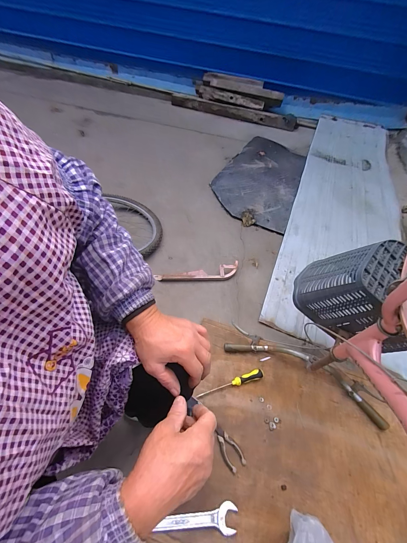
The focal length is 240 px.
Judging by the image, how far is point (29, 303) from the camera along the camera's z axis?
19.7 cm

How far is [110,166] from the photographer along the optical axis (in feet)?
5.377

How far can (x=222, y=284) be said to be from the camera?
1114mm

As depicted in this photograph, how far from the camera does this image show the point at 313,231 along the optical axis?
139.4 centimetres

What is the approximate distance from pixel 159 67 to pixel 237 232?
6.530ft

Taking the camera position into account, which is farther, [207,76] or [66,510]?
[207,76]

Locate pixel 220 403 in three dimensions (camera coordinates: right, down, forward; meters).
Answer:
(0.055, 0.431, 0.786)

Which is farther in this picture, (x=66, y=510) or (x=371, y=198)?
(x=371, y=198)

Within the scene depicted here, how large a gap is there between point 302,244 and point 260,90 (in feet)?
5.878

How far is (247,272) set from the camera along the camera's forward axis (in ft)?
3.842

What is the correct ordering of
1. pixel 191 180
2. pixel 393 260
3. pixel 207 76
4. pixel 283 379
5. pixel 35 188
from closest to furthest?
pixel 35 188, pixel 393 260, pixel 283 379, pixel 191 180, pixel 207 76

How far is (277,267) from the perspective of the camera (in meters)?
1.209

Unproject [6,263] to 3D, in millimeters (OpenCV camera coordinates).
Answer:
(-138, -6, 168)

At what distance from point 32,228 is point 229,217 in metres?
1.282

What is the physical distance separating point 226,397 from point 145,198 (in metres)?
1.216

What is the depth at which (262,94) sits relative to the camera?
7.538ft

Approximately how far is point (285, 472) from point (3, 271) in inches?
33.81

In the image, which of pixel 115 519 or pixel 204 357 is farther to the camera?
pixel 204 357

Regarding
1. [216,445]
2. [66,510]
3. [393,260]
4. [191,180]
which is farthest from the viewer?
[191,180]

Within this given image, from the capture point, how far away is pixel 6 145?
0.581ft

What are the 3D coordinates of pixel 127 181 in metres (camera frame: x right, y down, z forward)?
(-0.500, -0.587, 1.600)

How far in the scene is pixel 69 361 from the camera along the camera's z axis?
0.262 m

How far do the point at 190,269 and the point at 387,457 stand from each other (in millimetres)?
951
